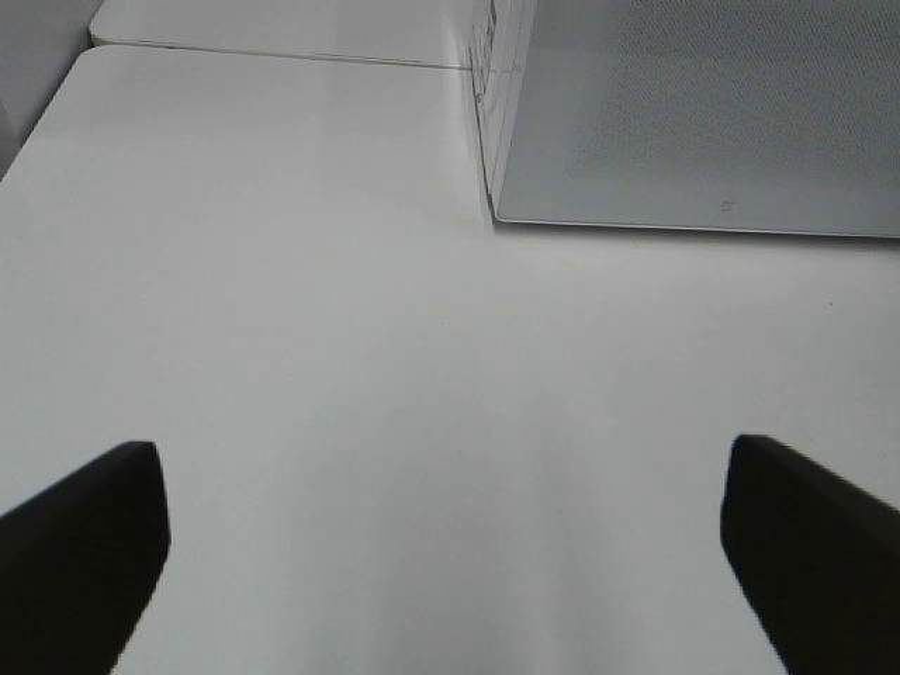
sideways and vertical correction to aim the gripper at the microwave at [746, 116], in centimetres? 20.6 centimeters to the right and 2.5 centimeters up.
How much more forward travel do the fingers need to be level with the microwave, in centimetres? 38.1 centimeters forward.
